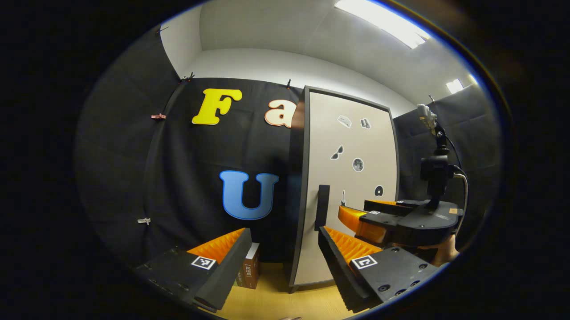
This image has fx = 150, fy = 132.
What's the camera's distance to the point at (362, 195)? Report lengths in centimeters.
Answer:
40.8
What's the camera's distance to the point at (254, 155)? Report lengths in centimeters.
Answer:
83.6
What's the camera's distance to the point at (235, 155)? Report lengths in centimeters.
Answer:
79.6
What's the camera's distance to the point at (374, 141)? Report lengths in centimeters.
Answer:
44.3
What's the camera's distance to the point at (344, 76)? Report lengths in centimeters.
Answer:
132.6
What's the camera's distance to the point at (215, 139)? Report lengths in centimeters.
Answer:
76.0
